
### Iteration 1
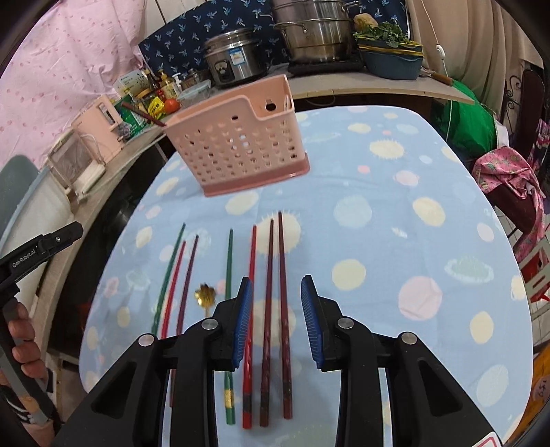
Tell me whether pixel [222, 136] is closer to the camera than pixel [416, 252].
No

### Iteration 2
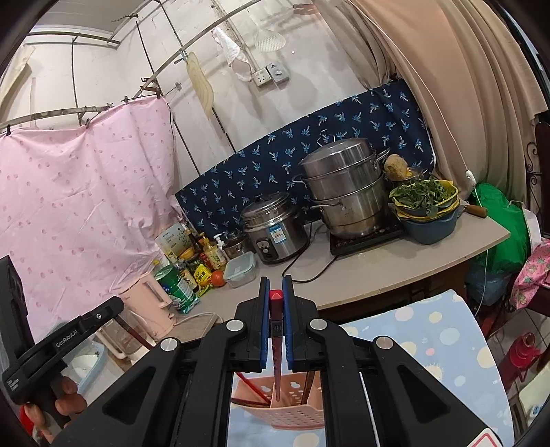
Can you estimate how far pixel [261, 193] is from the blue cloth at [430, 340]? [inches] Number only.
39.3
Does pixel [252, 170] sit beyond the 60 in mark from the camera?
No
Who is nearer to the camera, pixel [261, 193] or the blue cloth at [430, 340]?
blue cloth at [430, 340]
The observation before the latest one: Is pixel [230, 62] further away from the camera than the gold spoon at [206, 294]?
Yes
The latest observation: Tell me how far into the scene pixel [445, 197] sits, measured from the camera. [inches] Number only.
18.4
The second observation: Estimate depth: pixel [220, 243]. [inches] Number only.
47.5
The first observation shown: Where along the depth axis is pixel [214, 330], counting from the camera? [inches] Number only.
2.8
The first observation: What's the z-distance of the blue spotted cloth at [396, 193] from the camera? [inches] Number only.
9.8
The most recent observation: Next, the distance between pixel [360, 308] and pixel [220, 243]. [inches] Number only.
33.5
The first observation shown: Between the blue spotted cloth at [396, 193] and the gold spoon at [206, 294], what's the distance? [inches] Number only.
10.7
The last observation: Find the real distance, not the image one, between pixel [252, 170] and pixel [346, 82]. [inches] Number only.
28.1
